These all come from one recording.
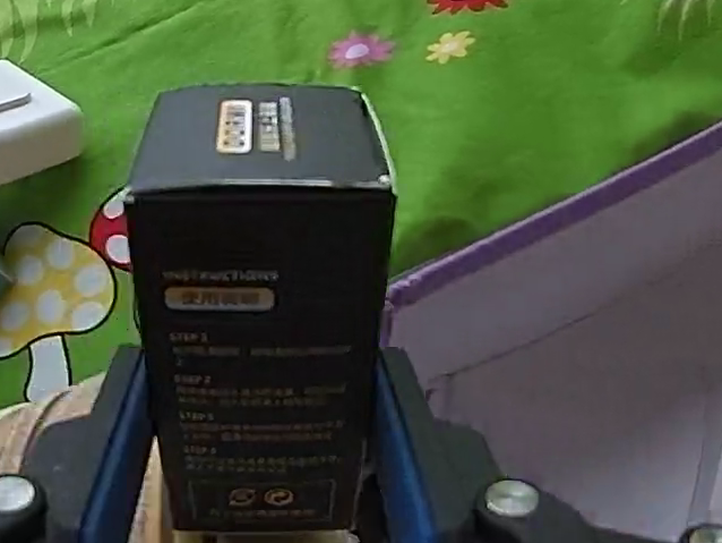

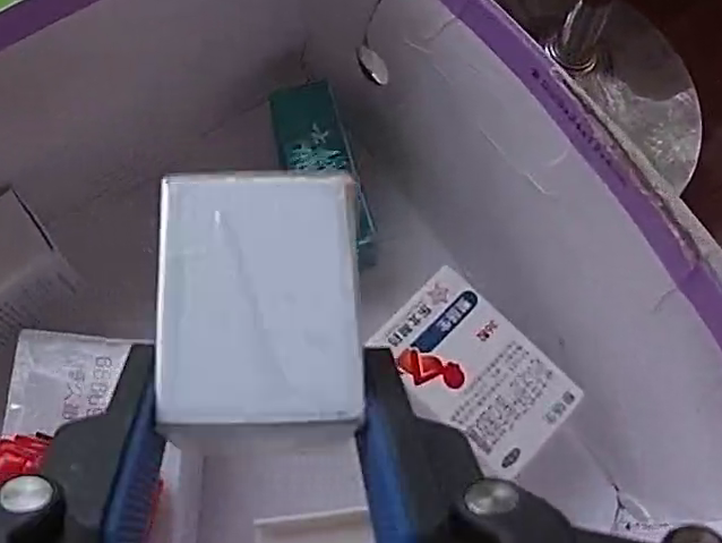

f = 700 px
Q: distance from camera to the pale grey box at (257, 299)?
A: 10.9 centimetres
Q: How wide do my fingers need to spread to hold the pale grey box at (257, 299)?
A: 3.2 centimetres
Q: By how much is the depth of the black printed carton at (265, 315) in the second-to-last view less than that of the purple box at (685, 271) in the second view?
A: 4.7 centimetres
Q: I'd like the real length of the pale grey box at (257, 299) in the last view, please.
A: 4.7 centimetres
